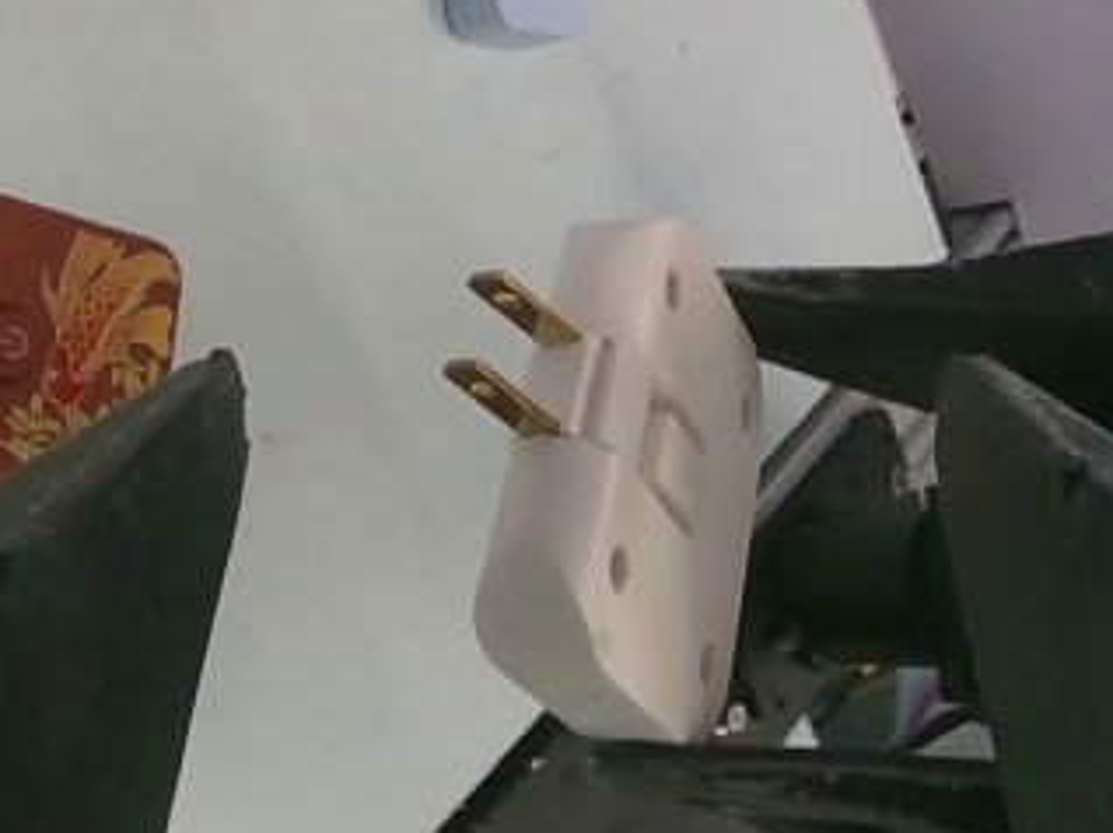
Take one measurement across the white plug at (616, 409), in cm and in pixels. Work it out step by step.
Actual size ≈ 6.7 cm
Edge pixels: (614, 226), (620, 737)
Size in the image = sqrt((620 - 614)^2 + (737 - 226)^2) = 511 px
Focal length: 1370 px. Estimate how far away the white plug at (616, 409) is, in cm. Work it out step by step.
Depth = focal length * actual size / size in the image = 1370 * 6.7 / 511 = 18.0 cm
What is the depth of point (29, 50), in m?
0.364
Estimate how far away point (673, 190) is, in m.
0.568
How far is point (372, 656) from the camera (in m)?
0.417
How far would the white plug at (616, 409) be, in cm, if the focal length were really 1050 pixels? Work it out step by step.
Depth = focal length * actual size / size in the image = 1050 * 6.7 / 511 = 13.8 cm
